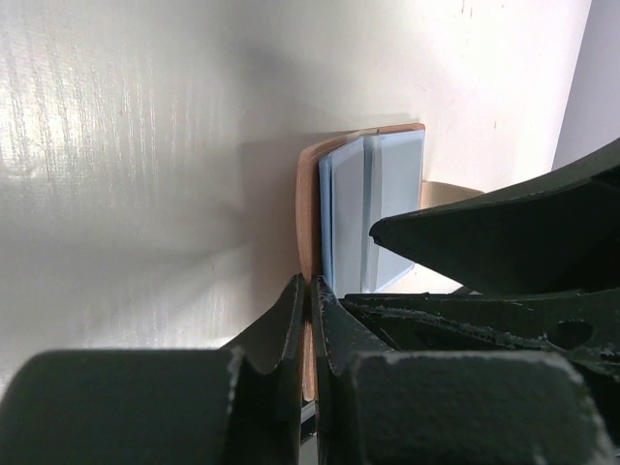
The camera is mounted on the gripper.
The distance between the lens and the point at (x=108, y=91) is 10.3 cm.
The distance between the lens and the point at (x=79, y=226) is 10.5 cm.
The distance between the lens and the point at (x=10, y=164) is 9.0 cm.
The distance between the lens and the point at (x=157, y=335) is 13.2 cm.
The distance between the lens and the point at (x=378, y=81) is 19.9 cm.
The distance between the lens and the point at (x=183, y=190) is 12.7 cm.
